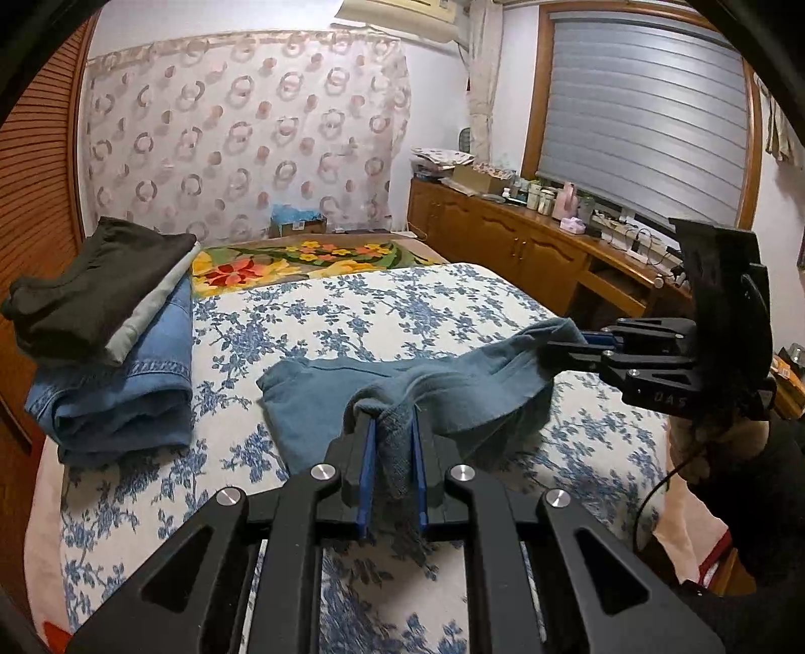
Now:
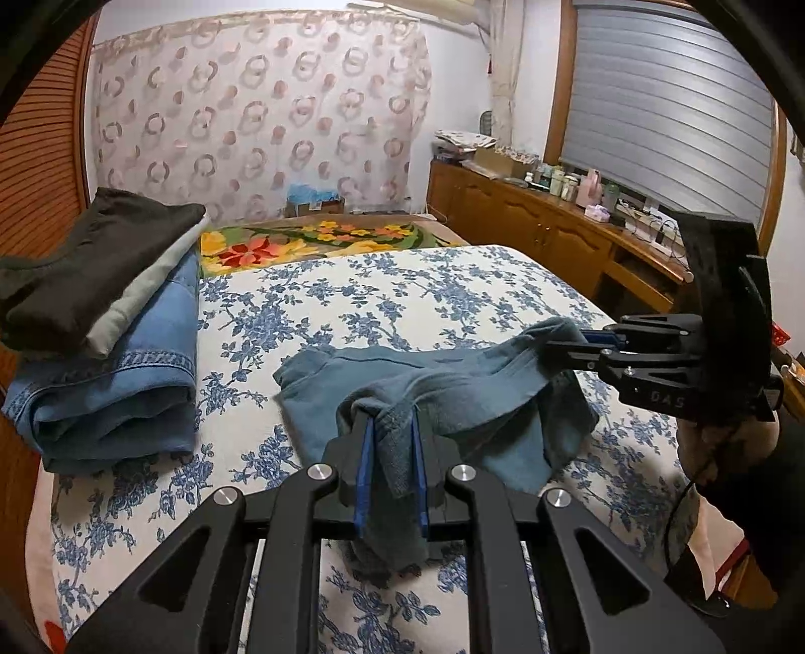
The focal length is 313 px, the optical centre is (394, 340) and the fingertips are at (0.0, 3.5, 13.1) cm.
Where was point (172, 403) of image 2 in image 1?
[173, 404]
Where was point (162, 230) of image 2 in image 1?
[159, 256]
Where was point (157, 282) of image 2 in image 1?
[158, 304]
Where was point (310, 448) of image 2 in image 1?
[285, 440]
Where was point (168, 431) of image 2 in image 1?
[168, 428]
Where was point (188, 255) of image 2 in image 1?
[183, 280]
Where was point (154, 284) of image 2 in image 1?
[156, 306]
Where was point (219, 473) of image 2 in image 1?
[211, 463]
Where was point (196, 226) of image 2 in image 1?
[189, 254]
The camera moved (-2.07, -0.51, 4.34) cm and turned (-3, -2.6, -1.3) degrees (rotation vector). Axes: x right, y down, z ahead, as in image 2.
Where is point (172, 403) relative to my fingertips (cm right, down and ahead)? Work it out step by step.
Match in image 1: (173, 404)
Lens distortion: too large to triangulate
Depth by eye ≈ 16.0 cm
Right of the camera ≈ -14.2 cm
Down from the camera ≈ 4.1 cm
Offset = (right, down, depth) − fingertips = (-14.2, 4.1, 16.0) − (0.0, 3.5, 13.1) = (-14.2, 0.6, 2.9) cm
Would closing now pinch that exact spot? no
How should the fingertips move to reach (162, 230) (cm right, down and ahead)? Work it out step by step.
Match in image 1: (159, 256)
Lens distortion: too large to triangulate
Depth by eye ≈ 19.1 cm
Right of the camera ≈ -18.9 cm
Down from the camera ≈ -9.0 cm
Offset = (right, down, depth) − fingertips = (-18.9, -9.0, 19.1) − (0.0, 3.5, 13.1) = (-18.9, -12.5, 6.0) cm
Would closing now pinch that exact spot? no
